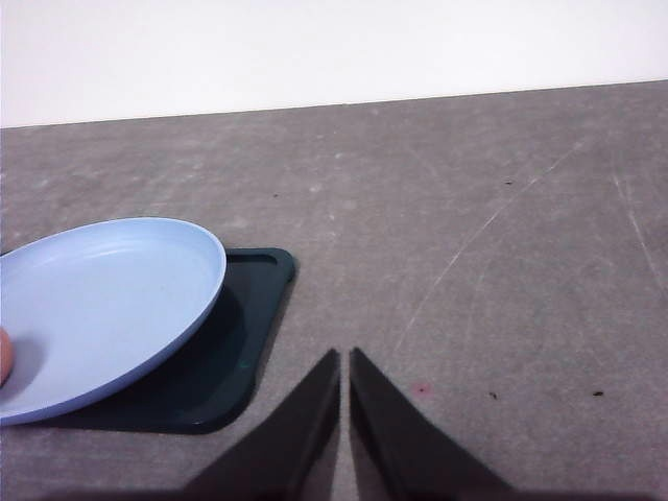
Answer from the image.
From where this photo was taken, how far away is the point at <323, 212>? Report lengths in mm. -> 437 mm.
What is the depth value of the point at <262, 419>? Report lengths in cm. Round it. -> Approximately 25 cm.
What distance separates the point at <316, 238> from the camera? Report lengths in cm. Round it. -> Approximately 40 cm.
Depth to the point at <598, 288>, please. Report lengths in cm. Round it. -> That's 31 cm.
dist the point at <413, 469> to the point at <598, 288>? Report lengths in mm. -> I get 291 mm.
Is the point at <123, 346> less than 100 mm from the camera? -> No
